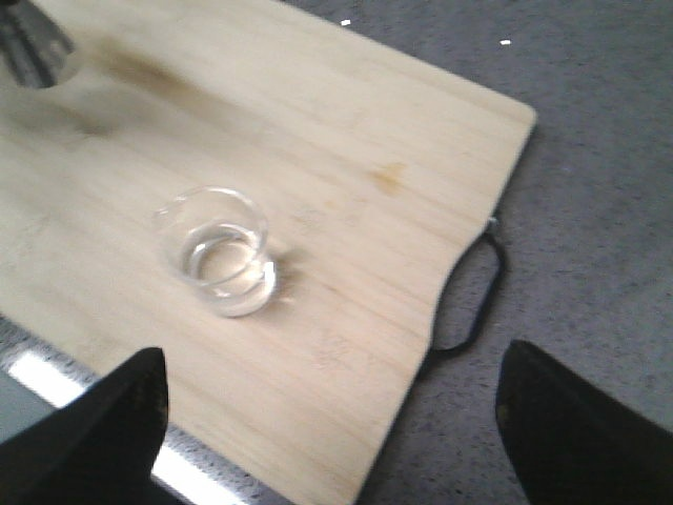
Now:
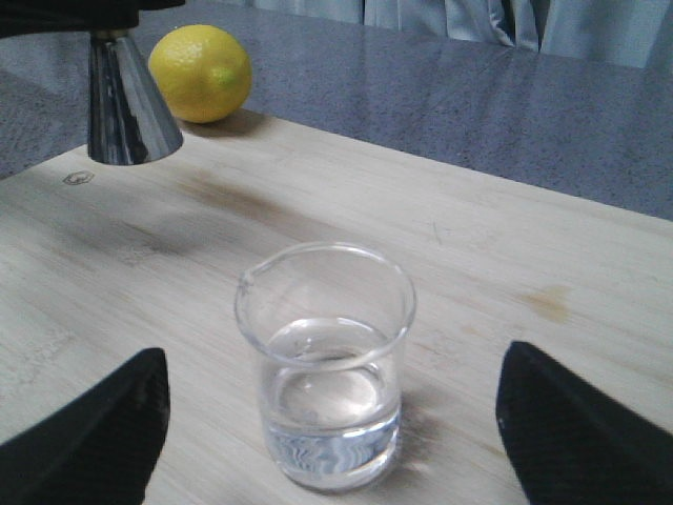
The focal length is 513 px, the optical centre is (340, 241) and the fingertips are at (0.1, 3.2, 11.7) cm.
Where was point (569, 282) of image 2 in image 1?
[407, 159]
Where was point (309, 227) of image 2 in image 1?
[210, 106]
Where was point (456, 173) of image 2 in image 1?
[339, 37]
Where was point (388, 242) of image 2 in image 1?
[276, 122]
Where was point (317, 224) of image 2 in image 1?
[216, 102]
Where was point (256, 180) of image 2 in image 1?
[158, 47]
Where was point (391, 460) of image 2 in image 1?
[270, 297]
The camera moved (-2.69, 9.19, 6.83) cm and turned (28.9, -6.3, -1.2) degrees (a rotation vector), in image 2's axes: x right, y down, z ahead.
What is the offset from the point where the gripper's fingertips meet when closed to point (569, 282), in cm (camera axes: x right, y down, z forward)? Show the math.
In image 1: (407, 159)
Lens distortion: small
Without the rotation = (407, 159) rotated by (-28.9, 6.3, 1.2) degrees = (471, 430)
Parallax in y = 430 - 282 = 148 px
Pixels from centre = 430 - 241 = 189 px
Depth = (focal length × move down - pixels from centre × move ahead) / parallax = (513 × 9.19 - 189 × 6.83) / 148 = (4714.47 - 1290.87) / 148 = 3423.6 / 148 = 23.1 cm
Right of the camera = (x - centre x) × depth / focal length = (569 - 340) × 23.1 / 513 = 10.3 cm
Down from the camera = (y - centre y) × depth / focal length = (282 - 241) × 23.1 / 513 = 1.8 cm
From the fingertips = (right, down, depth) - fingertips = (10.3, 1.8, 23.1) - (0.1, 3.2, 11.7) = (10.2, -1.4, 11.4) cm
Would the fingertips close on that exact spot? no
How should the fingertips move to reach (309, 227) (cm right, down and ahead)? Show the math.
In image 1: (210, 106)
Lens distortion: small
Without the rotation = (210, 106) rotated by (-28.9, 6.3, 1.2) degrees = (270, 369)
Parallax in y = 369 - 227 = 142 px
Pixels from centre = 369 - 241 = 128 px
Depth = (focal length × move down - pixels from centre × move ahead) / parallax = (513 × 9.19 - 128 × 6.83) / 142 = (4714.47 - 874.24) / 142 = 3840.23 / 142 = 27.0 cm
Right of the camera = (x - centre x) × depth / focal length = (309 - 340) × 27.0 / 513 = -1.6 cm
Down from the camera = (y - centre y) × depth / focal length = (227 - 241) × 27.0 / 513 = -0.7 cm
From the fingertips = (right, down, depth) - fingertips = (-1.6, -0.7, 27.0) - (0.1, 3.2, 11.7) = (-1.7, -3.9, 15.3) cm
Would the fingertips close on that exact spot? no
